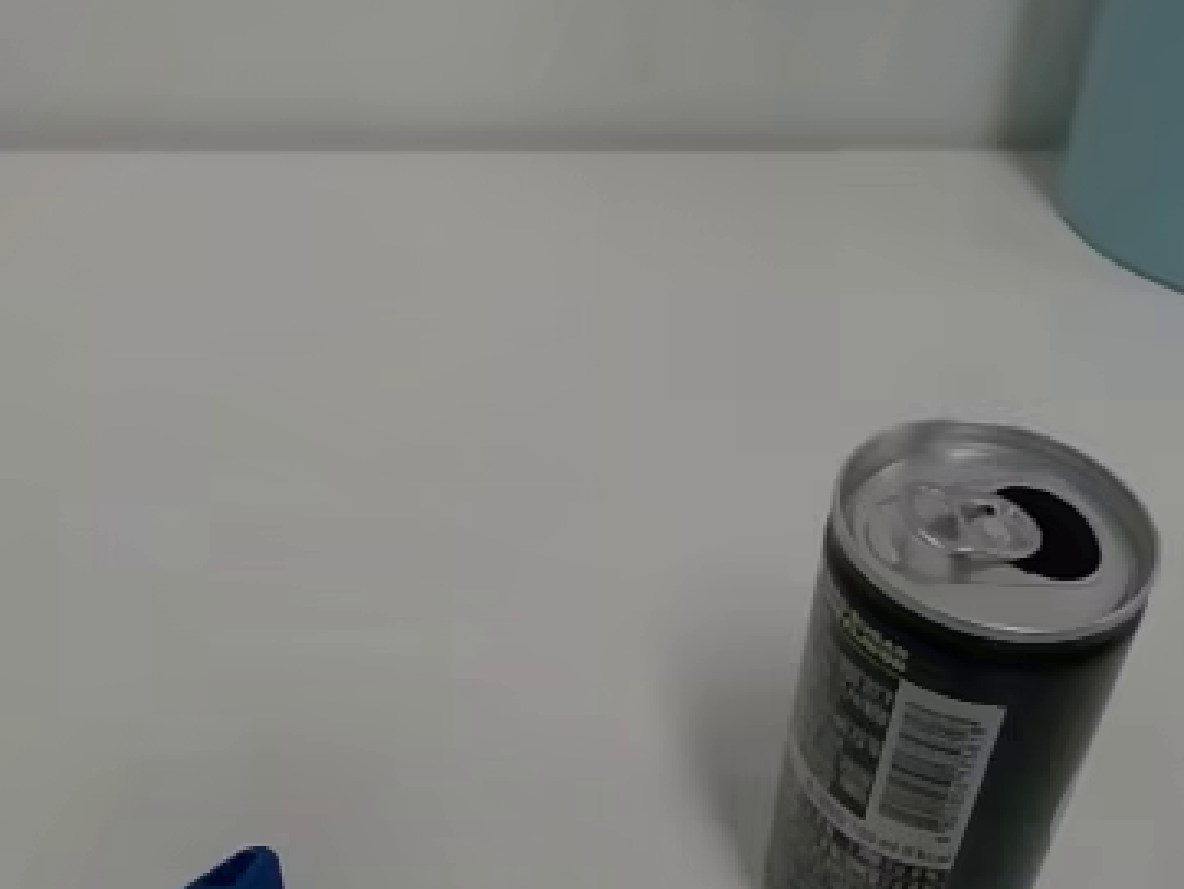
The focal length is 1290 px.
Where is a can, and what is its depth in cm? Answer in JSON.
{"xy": [965, 631], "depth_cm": 18.8}
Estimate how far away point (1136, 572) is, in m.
0.202
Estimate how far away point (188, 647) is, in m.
0.298
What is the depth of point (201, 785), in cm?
26.8
